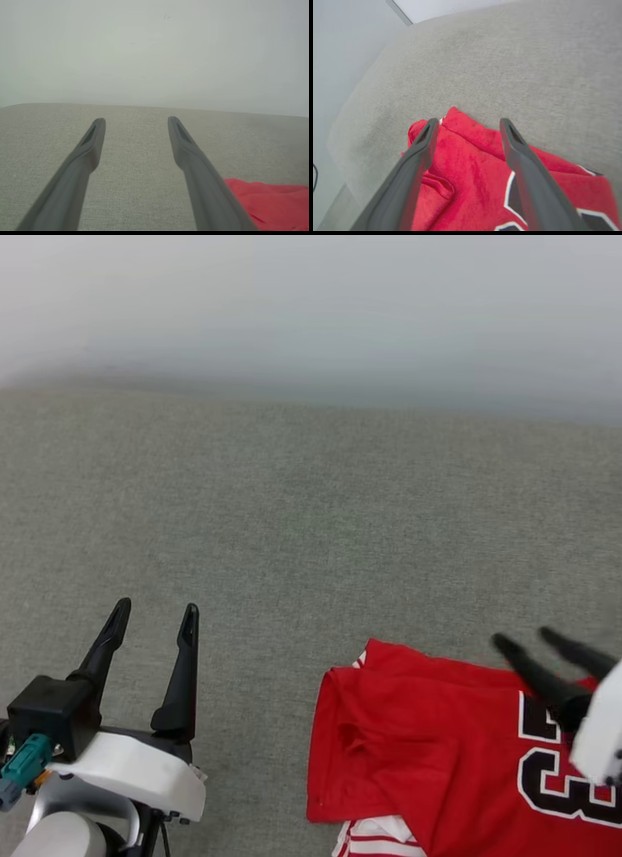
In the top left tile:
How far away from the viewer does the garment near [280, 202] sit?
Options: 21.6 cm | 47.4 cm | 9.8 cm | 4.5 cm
21.6 cm
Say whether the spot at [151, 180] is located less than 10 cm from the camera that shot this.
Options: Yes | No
No
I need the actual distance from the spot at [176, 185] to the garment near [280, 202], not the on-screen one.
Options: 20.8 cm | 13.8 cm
13.8 cm
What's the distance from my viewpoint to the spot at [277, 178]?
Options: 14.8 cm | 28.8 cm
28.8 cm
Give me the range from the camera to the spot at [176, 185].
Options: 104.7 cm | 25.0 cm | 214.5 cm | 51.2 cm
25.0 cm
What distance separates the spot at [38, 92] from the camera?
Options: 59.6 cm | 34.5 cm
59.6 cm
